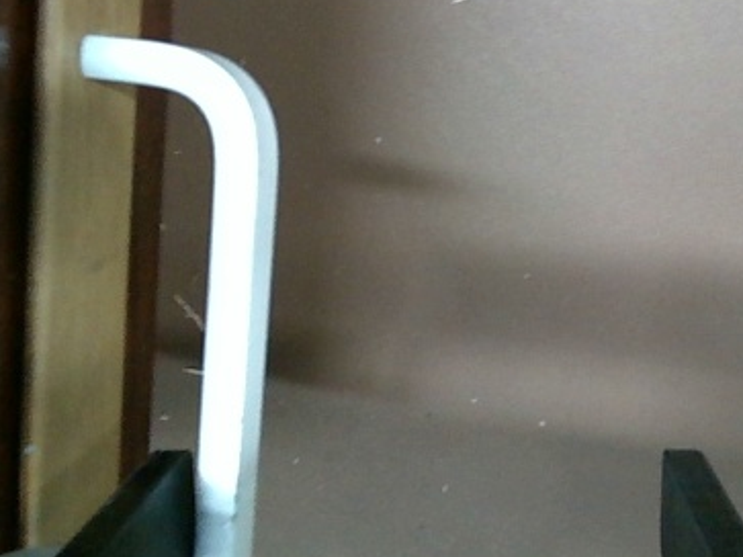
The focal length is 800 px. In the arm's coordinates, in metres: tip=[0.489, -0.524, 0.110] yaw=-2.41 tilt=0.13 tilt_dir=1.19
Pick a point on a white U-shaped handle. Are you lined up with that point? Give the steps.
White U-shaped handle: at (213, 82)
Where the gripper would land: (490, 306)
Gap right in the picture ≈ -0.031 m
Gap up in the picture ≈ 0.083 m
Picture right, in the arm's axes = (cos(yaw), sin(yaw)) = (cos(-2.41), sin(-2.41)) = (-0.744, -0.668)
Picture up, in the arm's axes = (-sin(yaw), cos(yaw)) = (0.668, -0.744)
Move = gap right × picture right + gap up × picture up = -0.031 × (-0.744, -0.668) + 0.083 × (0.668, -0.744) = (0.079, -0.041) m
Goal = tip + move = (0.489, -0.524) + (0.079, -0.041) = (0.568, -0.565) m
Distance to move = √(0.079² + (-0.041)²) = 0.089 m
Lined up (within 0.02 m)? 0.089 ≥ 0.02, so no
